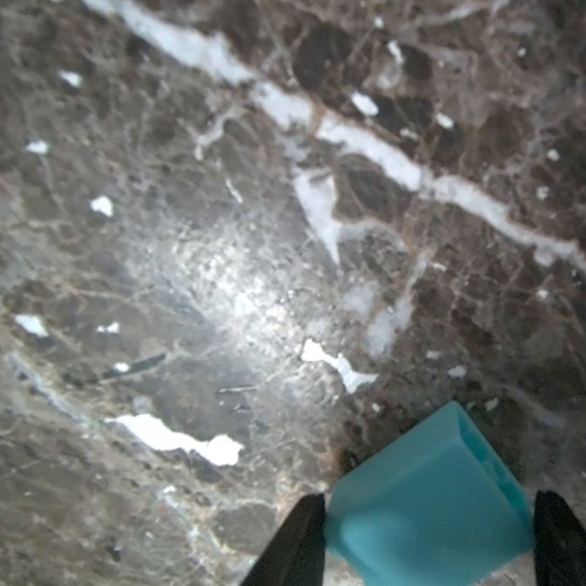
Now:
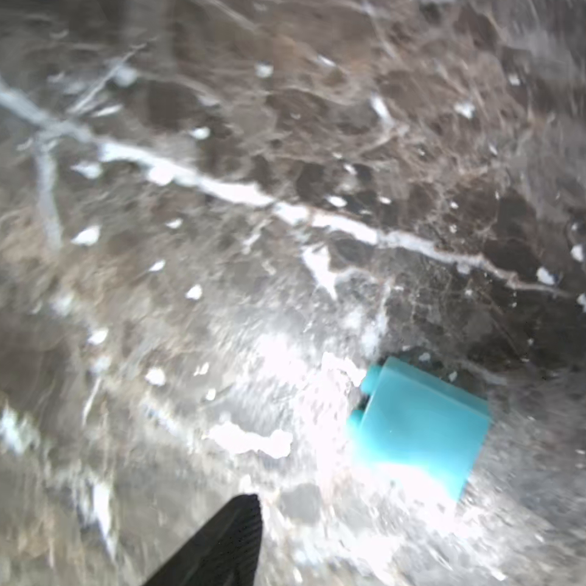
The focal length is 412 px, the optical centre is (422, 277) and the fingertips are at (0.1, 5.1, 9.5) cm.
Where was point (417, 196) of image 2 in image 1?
[498, 126]
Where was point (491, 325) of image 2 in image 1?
[562, 347]
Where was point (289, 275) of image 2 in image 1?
[267, 211]
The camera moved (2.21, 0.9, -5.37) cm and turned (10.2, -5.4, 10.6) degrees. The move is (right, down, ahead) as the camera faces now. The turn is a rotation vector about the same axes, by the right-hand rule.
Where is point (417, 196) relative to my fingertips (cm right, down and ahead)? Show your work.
Match in image 1: (498, 126)
Lens distortion: small
With the camera's turn undone = (498, 126) rotated by (-10.2, 5.4, -10.6) degrees = (512, 188)
Shift in x = 512 - 417 = 95 px
Pixels from centre = 512 - 422 = 90 px
Depth = (focal length × move right - pixels from centre × move ahead) / shift = (412 × 2.21 - 90 × (-5.37)) / 95 = (910.52 - (-483.3)) / 95 = 1393.82 / 95 = 14.7 cm
Right of the camera ≈ -0.2 cm
Down from the camera ≈ -2.7 cm
Offset = (right, down, depth) - fingertips = (-0.2, -2.7, 14.7) - (0.1, 5.1, 9.5) = (-0.3, -7.8, 5.2) cm
Would the fingertips close on that exact spot? no
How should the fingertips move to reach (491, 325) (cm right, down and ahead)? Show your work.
Match in image 1: (562, 347)
Lens distortion: small
With the camera's turn undone = (562, 347) rotated by (-10.2, 5.4, -10.6) degrees = (633, 396)
Shift in x = 633 - 491 = 142 px
Pixels from centre = 633 - 422 = 211 px
Depth = (focal length × move right - pixels from centre × move ahead) / shift = (412 × 2.21 - 211 × (-5.37)) / 142 = (910.52 - (-1133.07)) / 142 = 2043.59 / 142 = 14.4 cm
Right of the camera = (x - centre x) × depth / focal length = (491 - 422) × 14.4 / 412 = 2.4 cm
Down from the camera = (y - centre y) × depth / focal length = (325 - 277) × 14.4 / 412 = 1.7 cm
Offset = (right, down, depth) - fingertips = (2.4, 1.7, 14.4) - (0.1, 5.1, 9.5) = (2.3, -3.4, 4.9) cm
Would the fingertips close on that exact spot? no
